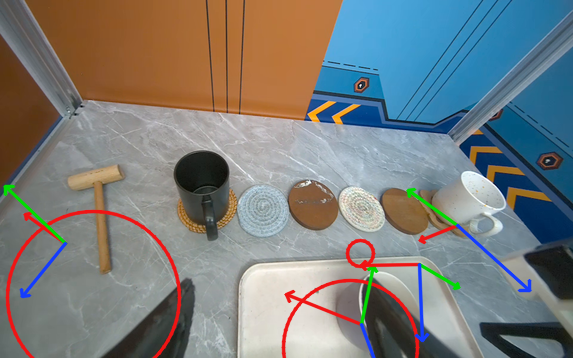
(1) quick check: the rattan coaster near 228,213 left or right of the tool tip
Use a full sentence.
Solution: The side of the gripper that the rattan coaster near 228,213 is on is the left.
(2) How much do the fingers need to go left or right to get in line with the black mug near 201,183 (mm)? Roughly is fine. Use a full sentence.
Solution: Measured left/right from the fingertips, the black mug near 201,183 sits 143 millimetres to the left.
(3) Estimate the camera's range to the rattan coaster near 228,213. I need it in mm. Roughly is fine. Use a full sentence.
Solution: Along the camera's viewing axis, the rattan coaster near 228,213 is 381 millimetres out.
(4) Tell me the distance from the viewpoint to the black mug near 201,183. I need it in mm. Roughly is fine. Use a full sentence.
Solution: From where the picture was taken, the black mug near 201,183 is about 383 millimetres away.
